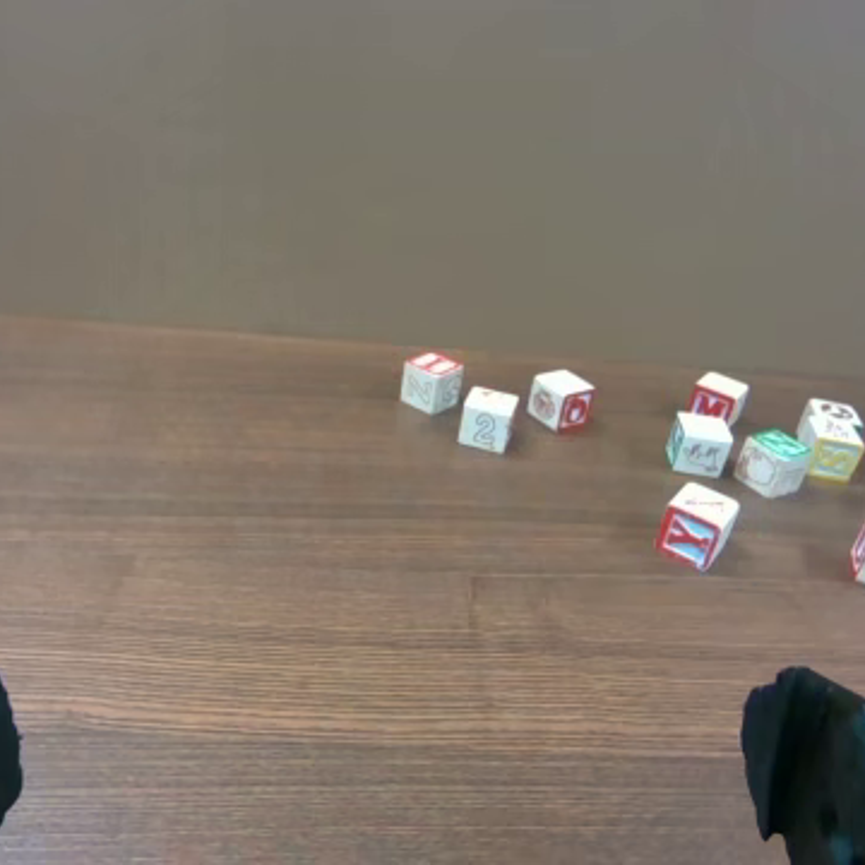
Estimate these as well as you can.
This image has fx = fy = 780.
my fingertips and the pale wooden cube at pixel [698, 445]: how far apart in inches? Roughly is fine. Number only.
17

